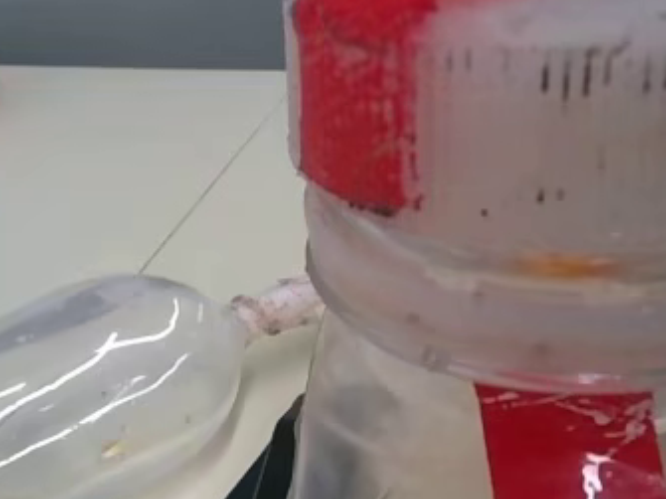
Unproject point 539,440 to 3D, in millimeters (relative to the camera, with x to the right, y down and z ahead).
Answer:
(15, 14, 55)

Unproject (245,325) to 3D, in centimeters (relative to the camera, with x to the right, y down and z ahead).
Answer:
(-2.9, 2.7, 27.5)

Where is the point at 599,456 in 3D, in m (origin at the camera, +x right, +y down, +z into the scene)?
(0.019, 0.015, 0.054)

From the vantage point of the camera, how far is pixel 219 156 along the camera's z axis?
1.637ft

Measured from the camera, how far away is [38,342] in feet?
0.805

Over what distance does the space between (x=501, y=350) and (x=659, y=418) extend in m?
0.013

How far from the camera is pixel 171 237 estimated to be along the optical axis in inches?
16.46

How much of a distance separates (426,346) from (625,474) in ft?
0.057

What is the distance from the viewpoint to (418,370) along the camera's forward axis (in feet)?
0.199

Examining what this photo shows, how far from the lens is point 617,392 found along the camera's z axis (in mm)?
55

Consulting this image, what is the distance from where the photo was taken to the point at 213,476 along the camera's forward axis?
0.268 meters

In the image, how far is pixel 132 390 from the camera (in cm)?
24.5

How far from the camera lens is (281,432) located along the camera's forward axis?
0.245 ft

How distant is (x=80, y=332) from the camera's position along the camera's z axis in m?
0.247
